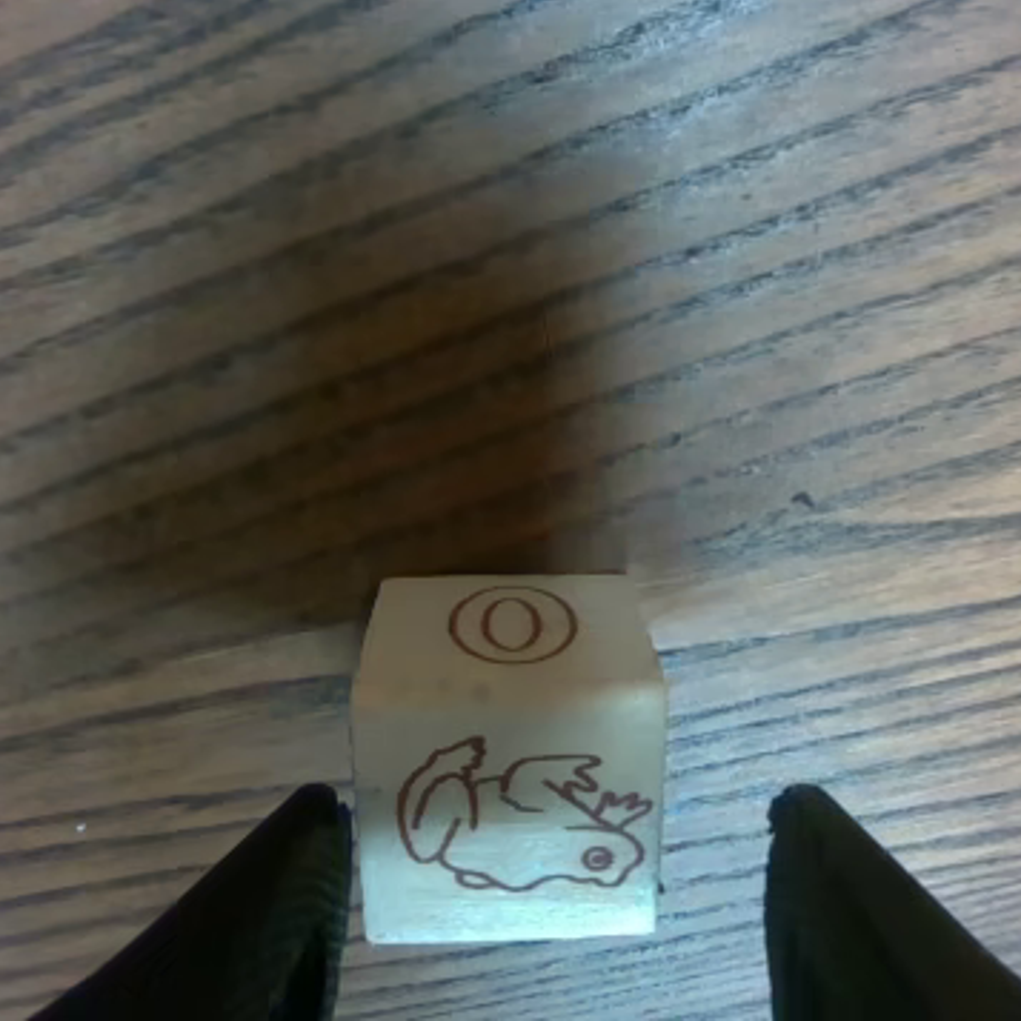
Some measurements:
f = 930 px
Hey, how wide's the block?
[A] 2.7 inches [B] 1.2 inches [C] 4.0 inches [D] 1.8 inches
B
